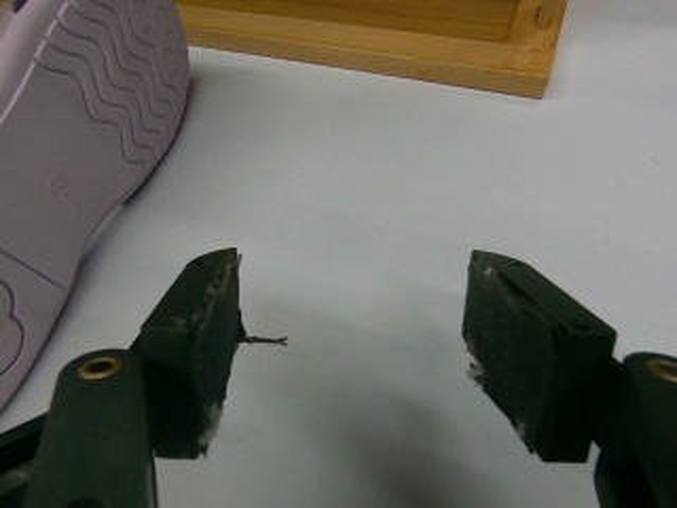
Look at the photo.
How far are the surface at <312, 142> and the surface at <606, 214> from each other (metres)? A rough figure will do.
roughly 0.11 m

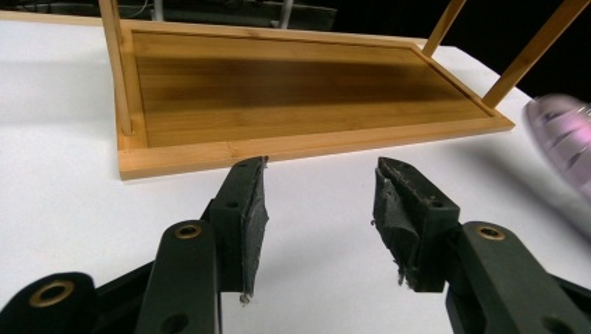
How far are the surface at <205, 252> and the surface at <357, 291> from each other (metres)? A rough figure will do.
roughly 0.15 m

